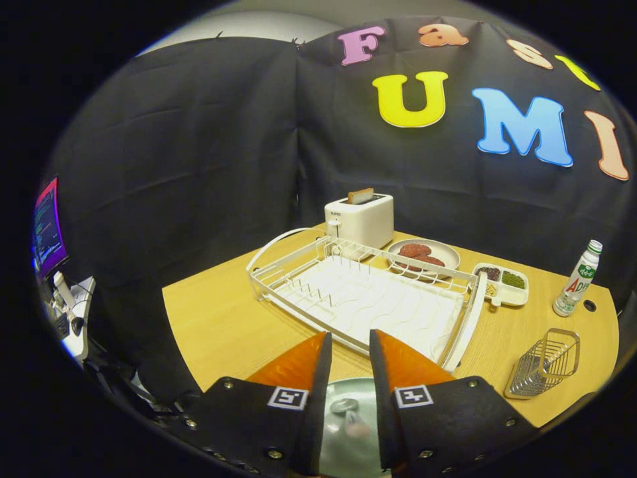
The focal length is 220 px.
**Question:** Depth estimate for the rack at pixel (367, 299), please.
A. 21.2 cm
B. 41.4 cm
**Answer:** B

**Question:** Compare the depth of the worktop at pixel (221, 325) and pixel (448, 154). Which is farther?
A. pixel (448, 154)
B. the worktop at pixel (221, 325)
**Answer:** A

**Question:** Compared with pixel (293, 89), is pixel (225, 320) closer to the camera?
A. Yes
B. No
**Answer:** A

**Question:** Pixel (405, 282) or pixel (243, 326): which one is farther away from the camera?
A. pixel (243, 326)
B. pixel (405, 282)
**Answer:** B

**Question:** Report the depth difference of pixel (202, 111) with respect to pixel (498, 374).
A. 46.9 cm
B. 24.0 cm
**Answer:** A

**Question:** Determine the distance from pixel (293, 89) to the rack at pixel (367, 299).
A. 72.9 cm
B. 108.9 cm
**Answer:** B

